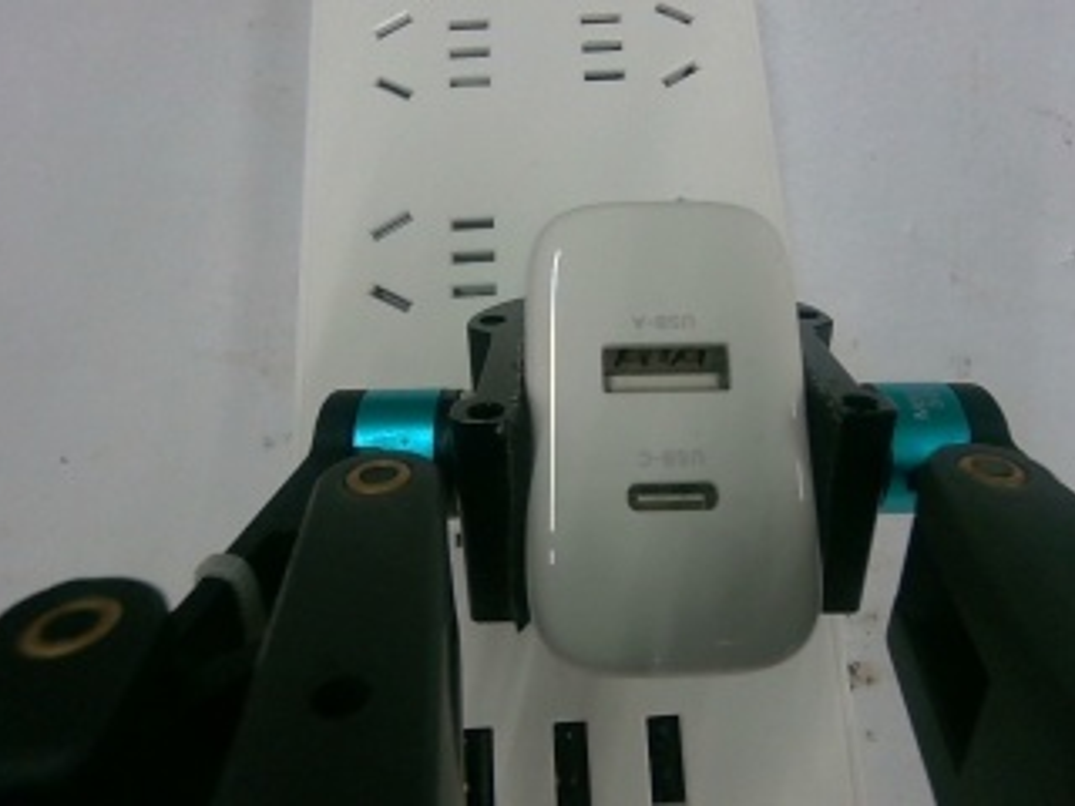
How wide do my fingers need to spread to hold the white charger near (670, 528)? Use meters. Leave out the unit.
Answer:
0.030
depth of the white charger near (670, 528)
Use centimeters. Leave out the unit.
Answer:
7.8
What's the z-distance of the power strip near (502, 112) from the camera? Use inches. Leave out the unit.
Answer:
5.3
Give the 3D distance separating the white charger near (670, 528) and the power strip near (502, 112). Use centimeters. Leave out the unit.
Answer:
9.1
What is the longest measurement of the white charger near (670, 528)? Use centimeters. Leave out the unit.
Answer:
5.4
